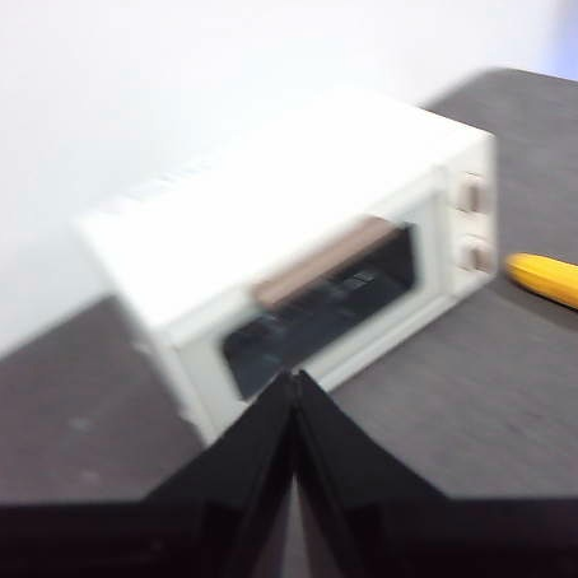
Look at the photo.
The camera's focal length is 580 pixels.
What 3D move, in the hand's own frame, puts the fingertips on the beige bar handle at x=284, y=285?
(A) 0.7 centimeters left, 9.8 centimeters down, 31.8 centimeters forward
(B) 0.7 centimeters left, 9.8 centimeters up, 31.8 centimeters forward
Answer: A
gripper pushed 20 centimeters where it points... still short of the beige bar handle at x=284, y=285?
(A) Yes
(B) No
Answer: A
